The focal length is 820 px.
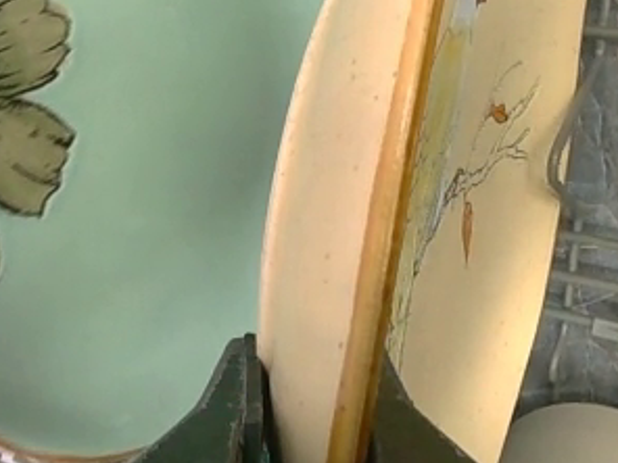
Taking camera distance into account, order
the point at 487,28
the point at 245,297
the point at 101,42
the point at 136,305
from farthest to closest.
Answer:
the point at 245,297
the point at 136,305
the point at 101,42
the point at 487,28

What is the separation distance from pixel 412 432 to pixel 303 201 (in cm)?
3.4

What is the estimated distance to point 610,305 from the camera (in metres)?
0.289

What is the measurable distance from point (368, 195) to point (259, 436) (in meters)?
0.032

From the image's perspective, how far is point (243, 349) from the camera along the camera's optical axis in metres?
0.134

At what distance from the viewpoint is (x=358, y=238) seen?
96mm

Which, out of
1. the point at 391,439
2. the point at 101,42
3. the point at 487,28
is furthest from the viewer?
the point at 101,42

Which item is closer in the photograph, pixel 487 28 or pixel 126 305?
pixel 487 28

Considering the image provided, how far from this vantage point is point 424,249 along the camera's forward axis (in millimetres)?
203

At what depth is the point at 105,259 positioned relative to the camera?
0.787 feet

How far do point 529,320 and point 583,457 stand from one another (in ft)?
0.180

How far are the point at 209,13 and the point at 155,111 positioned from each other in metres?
0.037

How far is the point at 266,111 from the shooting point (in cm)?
28.8

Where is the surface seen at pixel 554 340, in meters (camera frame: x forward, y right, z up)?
(0.305, 0.092, -0.041)

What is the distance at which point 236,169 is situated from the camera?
282mm

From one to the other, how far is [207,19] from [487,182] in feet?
0.331

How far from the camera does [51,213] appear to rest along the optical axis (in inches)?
8.77

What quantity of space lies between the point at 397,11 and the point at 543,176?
16.6cm

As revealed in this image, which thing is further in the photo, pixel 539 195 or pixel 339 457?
pixel 539 195

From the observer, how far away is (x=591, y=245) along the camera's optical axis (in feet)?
0.932

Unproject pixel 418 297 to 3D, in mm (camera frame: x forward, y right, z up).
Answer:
(202, 27, -16)

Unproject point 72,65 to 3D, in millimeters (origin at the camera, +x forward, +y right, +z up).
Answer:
(221, -63, 44)

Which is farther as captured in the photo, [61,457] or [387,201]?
[61,457]
